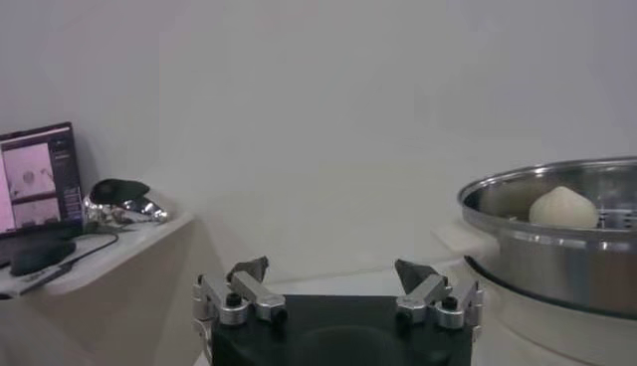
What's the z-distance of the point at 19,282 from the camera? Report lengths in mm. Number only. 443
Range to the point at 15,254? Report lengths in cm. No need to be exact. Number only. 54
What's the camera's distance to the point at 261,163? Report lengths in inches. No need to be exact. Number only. 29
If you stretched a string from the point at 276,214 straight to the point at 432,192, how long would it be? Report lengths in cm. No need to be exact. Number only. 35
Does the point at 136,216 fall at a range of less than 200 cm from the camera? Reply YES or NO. YES.
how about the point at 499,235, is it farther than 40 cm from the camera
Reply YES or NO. NO.
